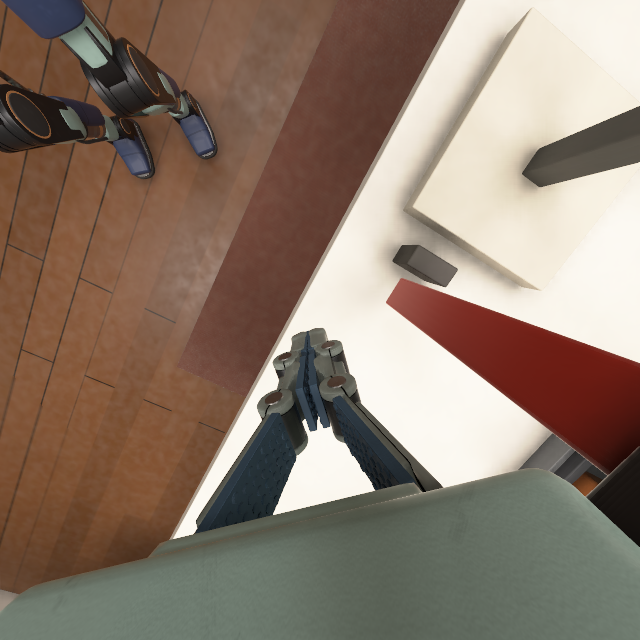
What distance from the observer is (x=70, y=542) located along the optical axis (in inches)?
58.41

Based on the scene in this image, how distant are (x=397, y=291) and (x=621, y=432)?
18.8cm

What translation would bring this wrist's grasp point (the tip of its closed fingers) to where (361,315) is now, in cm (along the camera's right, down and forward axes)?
(5.7, -3.0, 14.9)

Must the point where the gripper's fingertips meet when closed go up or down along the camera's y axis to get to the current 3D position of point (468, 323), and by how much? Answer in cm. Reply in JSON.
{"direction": "up", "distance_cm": 2.2}

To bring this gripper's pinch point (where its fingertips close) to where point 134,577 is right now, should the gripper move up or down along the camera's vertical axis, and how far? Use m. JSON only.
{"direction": "down", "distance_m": 0.016}

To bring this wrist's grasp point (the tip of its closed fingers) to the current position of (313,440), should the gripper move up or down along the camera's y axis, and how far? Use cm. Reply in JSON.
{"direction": "down", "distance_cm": 15.1}

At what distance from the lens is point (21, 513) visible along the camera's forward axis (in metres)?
1.41

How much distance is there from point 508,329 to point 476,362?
20mm

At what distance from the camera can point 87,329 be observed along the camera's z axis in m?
1.13

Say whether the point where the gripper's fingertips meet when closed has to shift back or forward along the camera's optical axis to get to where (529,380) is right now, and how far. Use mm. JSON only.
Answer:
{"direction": "back", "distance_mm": 75}

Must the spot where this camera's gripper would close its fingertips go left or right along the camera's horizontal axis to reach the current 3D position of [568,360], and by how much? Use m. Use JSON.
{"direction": "right", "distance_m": 0.088}

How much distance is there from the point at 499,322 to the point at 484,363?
21 mm

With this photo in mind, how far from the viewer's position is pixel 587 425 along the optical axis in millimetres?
73

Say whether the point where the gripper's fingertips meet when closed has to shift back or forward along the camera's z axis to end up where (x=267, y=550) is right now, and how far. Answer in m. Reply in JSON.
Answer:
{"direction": "back", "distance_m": 0.131}

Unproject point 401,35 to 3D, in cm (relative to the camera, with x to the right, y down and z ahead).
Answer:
(27.6, -96.5, 86.2)

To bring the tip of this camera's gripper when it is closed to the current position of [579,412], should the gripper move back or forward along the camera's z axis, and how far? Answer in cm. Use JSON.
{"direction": "back", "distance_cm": 9.2}

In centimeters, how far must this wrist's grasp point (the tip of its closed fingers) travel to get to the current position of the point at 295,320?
15.2

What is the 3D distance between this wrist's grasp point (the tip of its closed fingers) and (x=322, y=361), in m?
0.04

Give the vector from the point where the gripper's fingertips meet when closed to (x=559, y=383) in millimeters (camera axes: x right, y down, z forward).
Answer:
(85, -3, -84)

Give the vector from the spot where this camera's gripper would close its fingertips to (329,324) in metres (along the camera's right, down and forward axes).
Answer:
(0.017, -0.018, 0.151)
